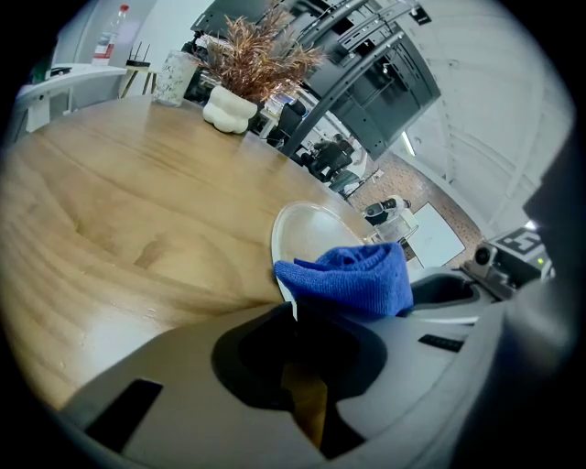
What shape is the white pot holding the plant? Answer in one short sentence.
It is rounded, with bulging lobes.
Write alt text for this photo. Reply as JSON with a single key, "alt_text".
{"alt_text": "Fisheye view from a gripper at a wooden table, with a blue cloth, a white plate and a potted plant with coppery foliage."}
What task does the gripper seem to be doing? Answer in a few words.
Wiping a plate with a cloth
What depth would a depth sensor at the camera report for the cloth at (358, 280) in millimeters? Leave out the unit.
67
